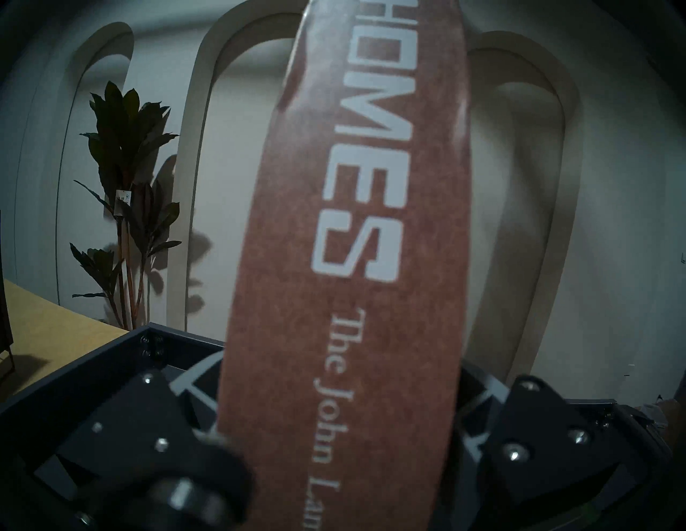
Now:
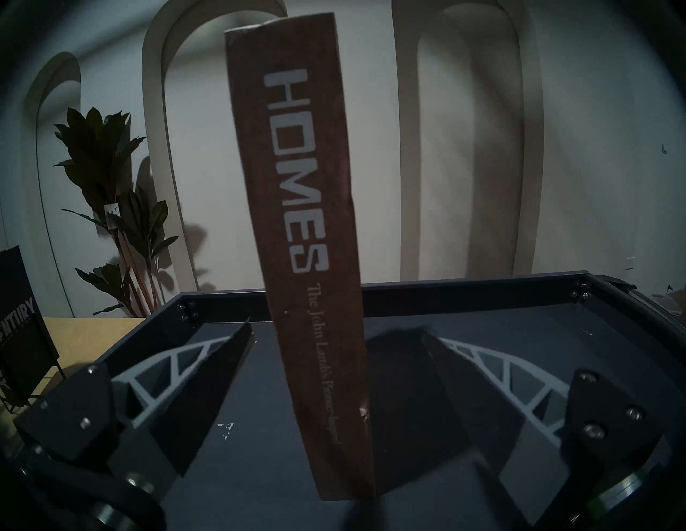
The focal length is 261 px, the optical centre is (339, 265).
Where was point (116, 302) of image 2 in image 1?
[99, 290]
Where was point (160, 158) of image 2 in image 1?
[187, 159]
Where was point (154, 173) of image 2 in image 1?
[176, 173]
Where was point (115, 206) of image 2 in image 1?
[127, 193]
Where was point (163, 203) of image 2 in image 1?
[176, 204]
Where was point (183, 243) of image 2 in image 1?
[185, 249]
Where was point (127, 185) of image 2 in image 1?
[146, 177]
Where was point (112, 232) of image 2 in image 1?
[117, 219]
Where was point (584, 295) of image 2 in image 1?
[605, 425]
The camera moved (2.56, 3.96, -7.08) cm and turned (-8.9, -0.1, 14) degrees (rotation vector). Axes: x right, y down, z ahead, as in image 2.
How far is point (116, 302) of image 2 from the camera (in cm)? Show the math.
Same point in image 1: (99, 290)
Lens distortion: too large to triangulate
Depth ≈ 171.4 cm
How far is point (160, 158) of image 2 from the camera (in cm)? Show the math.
Same point in image 1: (187, 159)
Lens distortion: too large to triangulate
Depth ≈ 131.8 cm
